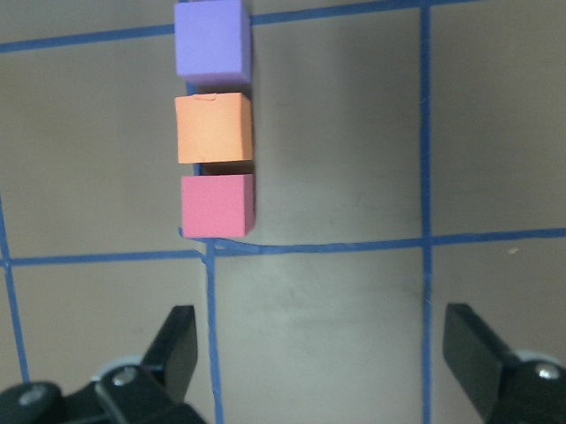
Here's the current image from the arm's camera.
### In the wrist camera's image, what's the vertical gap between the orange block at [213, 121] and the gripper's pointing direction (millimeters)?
up 73 mm

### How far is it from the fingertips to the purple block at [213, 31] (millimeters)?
295 mm

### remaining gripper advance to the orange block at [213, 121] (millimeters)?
238 mm

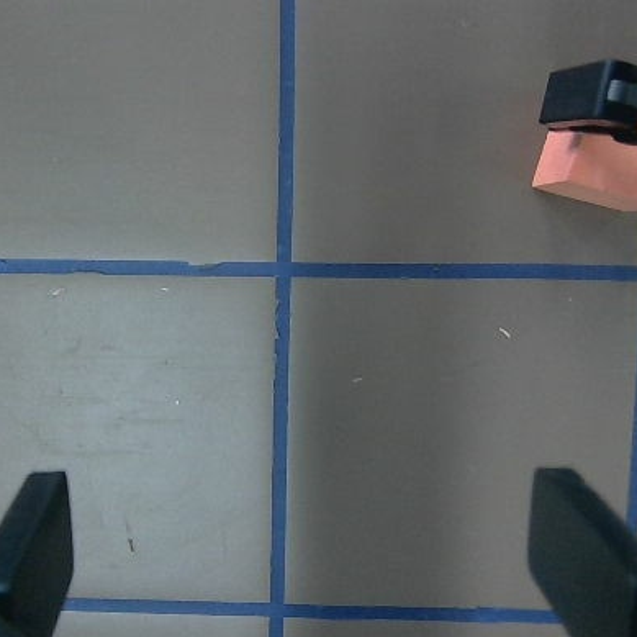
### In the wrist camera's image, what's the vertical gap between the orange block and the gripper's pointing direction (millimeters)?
up 53 mm

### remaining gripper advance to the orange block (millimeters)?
301 mm

